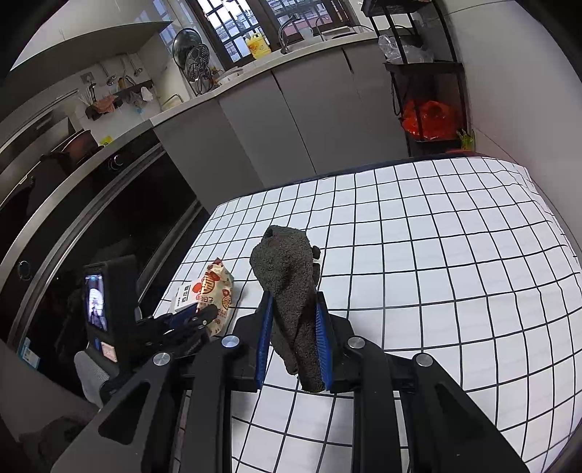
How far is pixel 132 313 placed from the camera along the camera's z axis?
0.130 meters

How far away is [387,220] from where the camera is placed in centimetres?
30.1

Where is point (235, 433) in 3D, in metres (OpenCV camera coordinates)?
(-0.059, 0.193, 0.169)

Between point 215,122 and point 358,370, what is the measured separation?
1228 mm

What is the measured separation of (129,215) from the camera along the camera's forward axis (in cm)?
59.2

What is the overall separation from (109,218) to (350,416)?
762mm

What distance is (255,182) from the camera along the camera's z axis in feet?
4.283

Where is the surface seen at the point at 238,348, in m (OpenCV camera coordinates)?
(-0.020, 0.036, 0.074)

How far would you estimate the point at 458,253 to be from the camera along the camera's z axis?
21.5 centimetres

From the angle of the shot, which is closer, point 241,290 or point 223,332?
point 223,332

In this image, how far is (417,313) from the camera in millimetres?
195

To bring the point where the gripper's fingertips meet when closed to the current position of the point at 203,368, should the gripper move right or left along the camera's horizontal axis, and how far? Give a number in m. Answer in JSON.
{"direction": "left", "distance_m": 0.030}

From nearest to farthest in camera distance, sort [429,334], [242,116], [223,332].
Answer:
1. [429,334]
2. [223,332]
3. [242,116]

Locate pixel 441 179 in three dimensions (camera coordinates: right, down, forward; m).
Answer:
(0.254, -0.117, 0.308)

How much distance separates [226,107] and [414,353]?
1.305 metres

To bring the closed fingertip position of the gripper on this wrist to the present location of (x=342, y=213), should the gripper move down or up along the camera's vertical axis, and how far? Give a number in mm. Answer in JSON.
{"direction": "up", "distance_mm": 92}

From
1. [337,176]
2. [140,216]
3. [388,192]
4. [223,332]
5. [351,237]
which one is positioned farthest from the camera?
[140,216]

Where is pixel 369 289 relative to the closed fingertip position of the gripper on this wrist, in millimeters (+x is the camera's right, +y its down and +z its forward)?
(86, 9, 110)

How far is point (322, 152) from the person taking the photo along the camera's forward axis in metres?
1.120

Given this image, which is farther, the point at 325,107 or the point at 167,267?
the point at 325,107

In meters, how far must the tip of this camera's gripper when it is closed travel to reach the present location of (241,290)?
0.206

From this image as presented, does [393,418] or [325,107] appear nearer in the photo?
[393,418]

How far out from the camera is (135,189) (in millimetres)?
610

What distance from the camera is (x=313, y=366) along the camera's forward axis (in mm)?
113

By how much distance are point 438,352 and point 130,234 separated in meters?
0.809

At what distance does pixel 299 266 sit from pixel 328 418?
0.148 metres

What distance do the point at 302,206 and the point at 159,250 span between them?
0.581 meters
